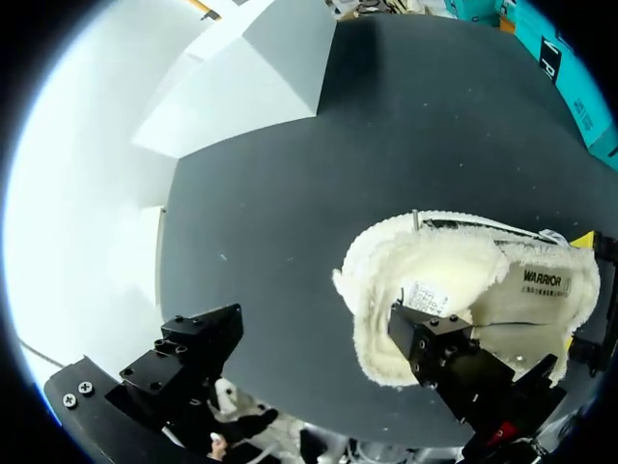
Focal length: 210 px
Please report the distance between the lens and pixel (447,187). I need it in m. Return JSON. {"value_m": 0.152}
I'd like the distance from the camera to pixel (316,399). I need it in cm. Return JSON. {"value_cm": 18.4}
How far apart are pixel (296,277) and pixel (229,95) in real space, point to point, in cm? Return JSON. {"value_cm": 22.2}
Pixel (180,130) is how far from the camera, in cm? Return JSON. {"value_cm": 24.6}
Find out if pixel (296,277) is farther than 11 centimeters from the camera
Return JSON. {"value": true}
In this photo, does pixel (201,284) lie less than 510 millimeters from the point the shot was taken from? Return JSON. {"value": true}
